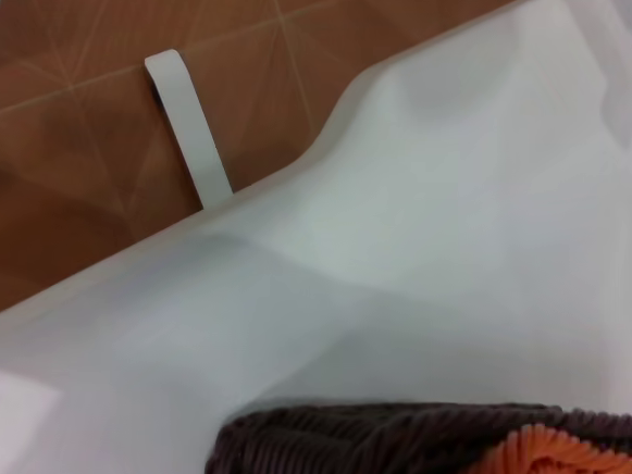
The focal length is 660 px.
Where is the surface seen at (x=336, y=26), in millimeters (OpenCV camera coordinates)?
(39, -393, 1232)

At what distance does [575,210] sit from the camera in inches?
15.64

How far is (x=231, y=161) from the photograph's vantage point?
1.121 m

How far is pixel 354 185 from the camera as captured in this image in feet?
0.936

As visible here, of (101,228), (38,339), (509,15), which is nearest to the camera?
(38,339)

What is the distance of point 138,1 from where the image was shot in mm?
987

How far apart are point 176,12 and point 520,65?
795 millimetres

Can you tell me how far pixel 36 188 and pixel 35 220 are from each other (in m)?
0.044

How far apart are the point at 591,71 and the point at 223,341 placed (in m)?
0.278

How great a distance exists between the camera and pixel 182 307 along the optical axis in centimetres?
24.1

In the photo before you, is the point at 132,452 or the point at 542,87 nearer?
the point at 132,452

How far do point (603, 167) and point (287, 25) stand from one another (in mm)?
849

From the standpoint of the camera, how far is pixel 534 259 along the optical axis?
1.233 ft

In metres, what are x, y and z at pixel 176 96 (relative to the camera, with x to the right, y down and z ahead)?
(-0.217, -0.220, 1.036)

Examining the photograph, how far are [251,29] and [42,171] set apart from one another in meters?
0.419

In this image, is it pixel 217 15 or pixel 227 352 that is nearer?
pixel 227 352

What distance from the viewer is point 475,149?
0.333 m

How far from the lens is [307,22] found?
3.897 ft

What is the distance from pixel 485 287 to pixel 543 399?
9.7cm

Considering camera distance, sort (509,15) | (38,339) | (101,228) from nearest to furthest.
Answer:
(38,339) < (509,15) < (101,228)

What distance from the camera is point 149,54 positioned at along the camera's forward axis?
3.300 ft

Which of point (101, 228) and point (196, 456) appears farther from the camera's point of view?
point (101, 228)

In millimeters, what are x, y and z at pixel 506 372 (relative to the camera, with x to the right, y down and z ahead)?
(107, 76, 370)
